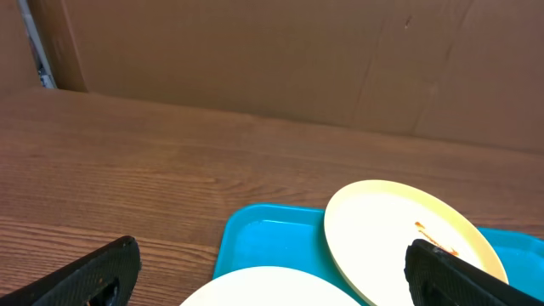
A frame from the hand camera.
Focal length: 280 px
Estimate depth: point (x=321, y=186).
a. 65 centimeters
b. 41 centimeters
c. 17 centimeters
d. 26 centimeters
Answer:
b
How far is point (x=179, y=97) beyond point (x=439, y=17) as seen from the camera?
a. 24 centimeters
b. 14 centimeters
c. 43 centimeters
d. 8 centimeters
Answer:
b
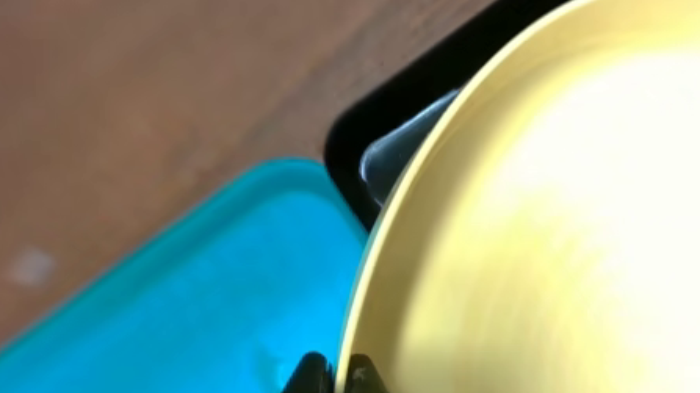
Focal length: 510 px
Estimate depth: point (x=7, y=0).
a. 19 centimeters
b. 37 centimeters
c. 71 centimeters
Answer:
b
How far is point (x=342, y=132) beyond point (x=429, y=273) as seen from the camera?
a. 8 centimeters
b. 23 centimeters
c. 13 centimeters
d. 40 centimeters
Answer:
c
